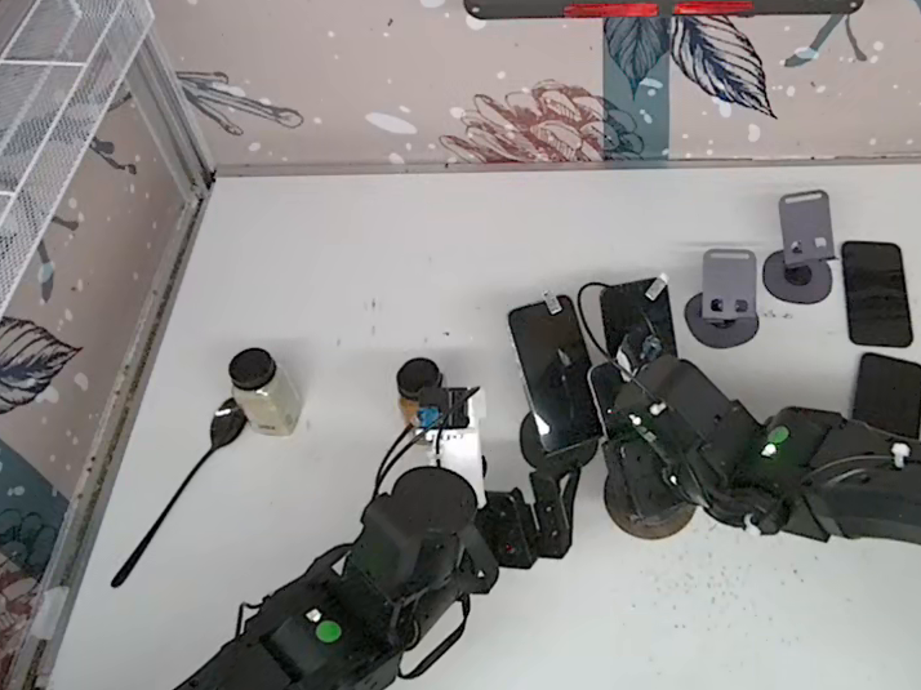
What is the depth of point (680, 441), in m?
0.68
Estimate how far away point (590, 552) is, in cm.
89.6
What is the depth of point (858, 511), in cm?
58.1
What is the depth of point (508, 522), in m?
0.70
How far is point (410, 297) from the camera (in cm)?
110.5
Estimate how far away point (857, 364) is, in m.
1.04
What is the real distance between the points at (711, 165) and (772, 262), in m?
0.20
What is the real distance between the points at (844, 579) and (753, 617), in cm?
9.4
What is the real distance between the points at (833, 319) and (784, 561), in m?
0.30
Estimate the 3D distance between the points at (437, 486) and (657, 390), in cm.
16.4
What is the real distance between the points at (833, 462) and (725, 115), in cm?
72.1
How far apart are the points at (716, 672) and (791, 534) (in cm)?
27.3
